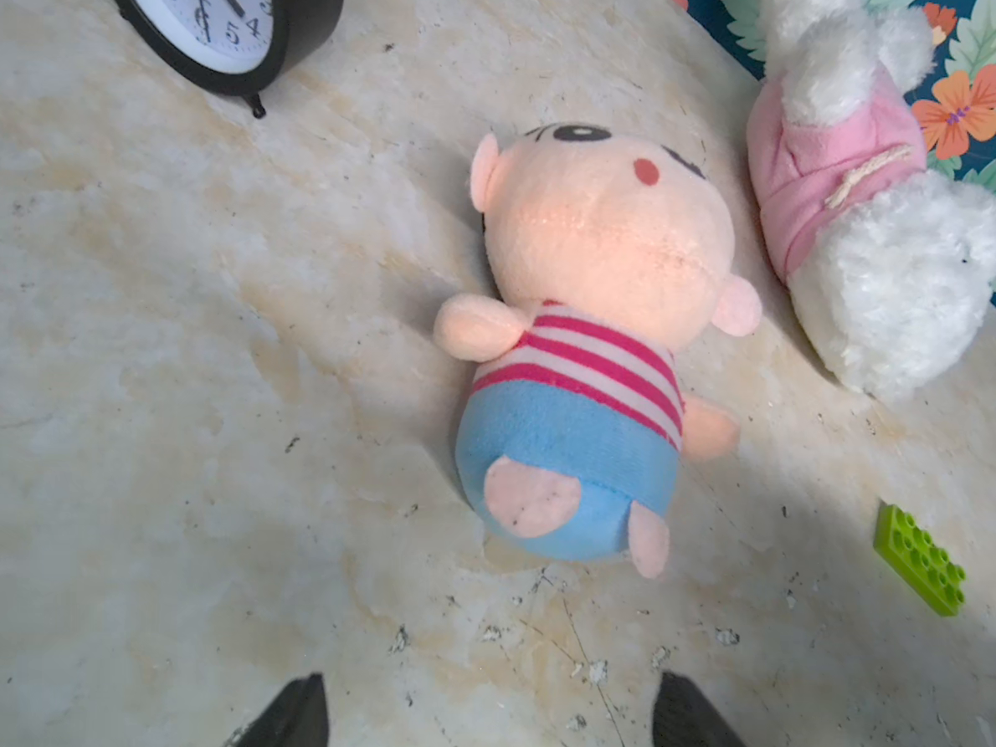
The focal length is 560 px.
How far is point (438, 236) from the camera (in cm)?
27.0
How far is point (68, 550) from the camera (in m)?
0.168
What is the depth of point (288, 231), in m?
0.236
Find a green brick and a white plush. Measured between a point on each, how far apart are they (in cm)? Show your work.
Green brick: pixel (902, 542), depth ≈ 33.2 cm
White plush: pixel (890, 291), depth ≈ 29.8 cm
Gap in the image plane ≈ 13.8 cm
Depth gap = 33.2 - 29.8 = 3.4 cm
Distance = √(gap in the image plane² + depth gap²) = √(13.8² + 3.4²) = 14.2 cm
